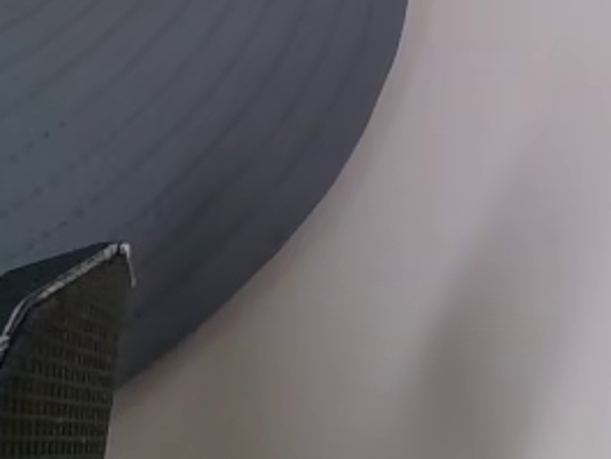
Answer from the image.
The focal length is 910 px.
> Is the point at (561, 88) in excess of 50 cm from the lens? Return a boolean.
false
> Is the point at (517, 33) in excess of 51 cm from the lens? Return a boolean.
false
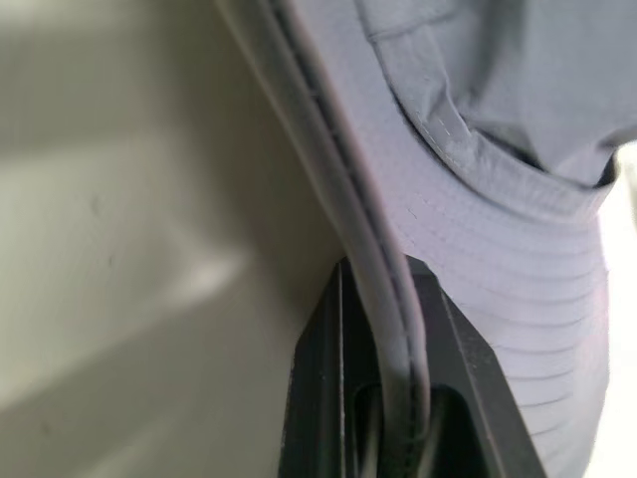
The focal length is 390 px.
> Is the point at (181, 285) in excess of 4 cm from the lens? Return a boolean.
true
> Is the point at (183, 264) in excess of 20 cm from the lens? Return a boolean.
false
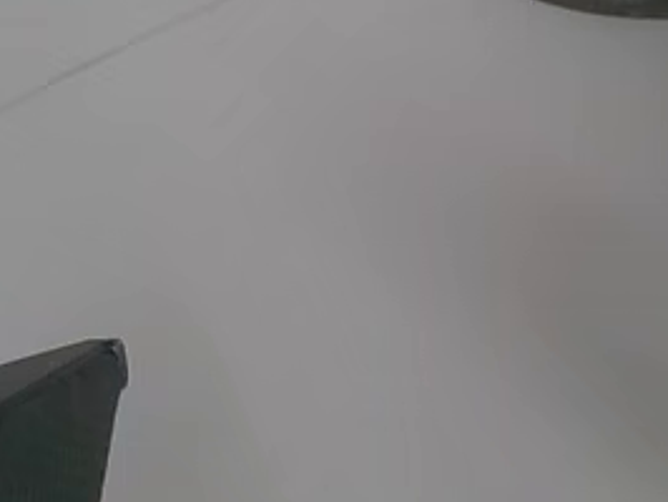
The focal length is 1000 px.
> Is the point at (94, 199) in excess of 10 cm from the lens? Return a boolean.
true
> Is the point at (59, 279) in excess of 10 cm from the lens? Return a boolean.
true
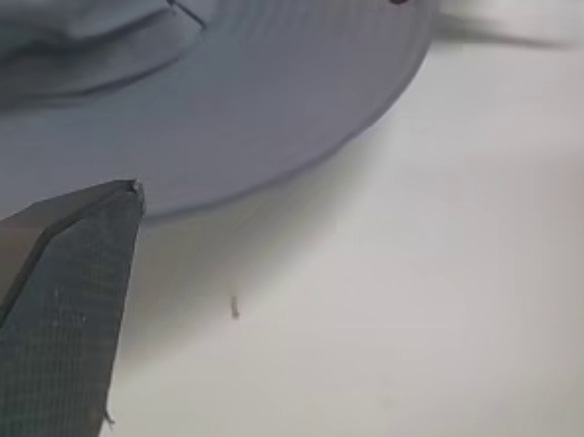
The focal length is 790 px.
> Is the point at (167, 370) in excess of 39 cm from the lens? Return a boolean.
false
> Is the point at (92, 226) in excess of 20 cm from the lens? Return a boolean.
false
